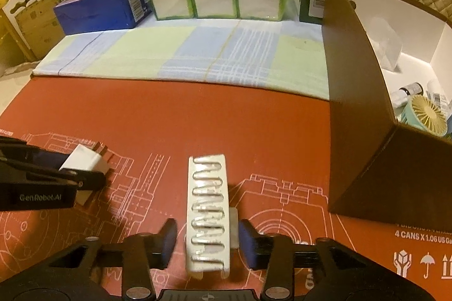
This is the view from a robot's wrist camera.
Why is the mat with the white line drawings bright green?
It isn't green; it's reddish-orange.

Depth estimate for the item at pixel x=207, y=211, please. Report lengths in cm. Number only.
13.4

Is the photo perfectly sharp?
No, it looks somewhat soft and grainy.

I'm curious how wide the item at pixel x=207, y=211 is. Report lengths in cm. Number only.
2.4

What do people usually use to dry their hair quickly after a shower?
A hair dryer.

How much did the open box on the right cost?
I can't tell what the box cost from a photo.

